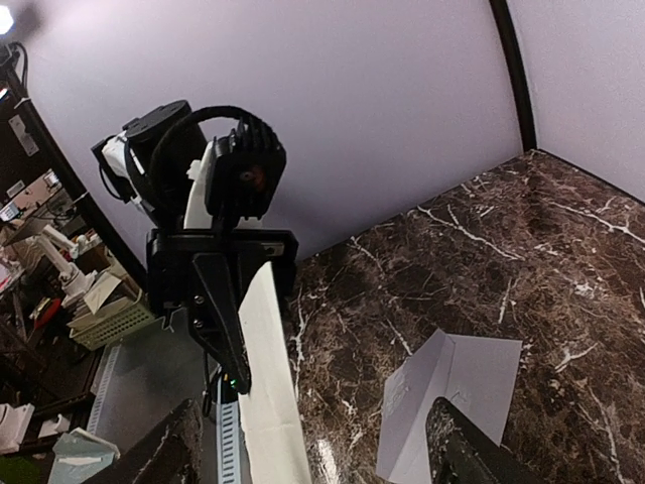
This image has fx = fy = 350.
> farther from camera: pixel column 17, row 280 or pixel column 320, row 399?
pixel column 17, row 280
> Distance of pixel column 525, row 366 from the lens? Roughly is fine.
approximately 36 cm
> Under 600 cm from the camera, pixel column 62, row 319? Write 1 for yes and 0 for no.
1
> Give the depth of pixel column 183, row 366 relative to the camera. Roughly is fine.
approximately 62 cm
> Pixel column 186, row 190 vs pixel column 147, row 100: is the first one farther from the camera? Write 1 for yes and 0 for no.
0
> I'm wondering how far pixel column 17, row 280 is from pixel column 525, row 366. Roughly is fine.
approximately 364 cm
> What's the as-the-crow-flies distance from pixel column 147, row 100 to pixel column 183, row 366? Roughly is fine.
approximately 53 cm
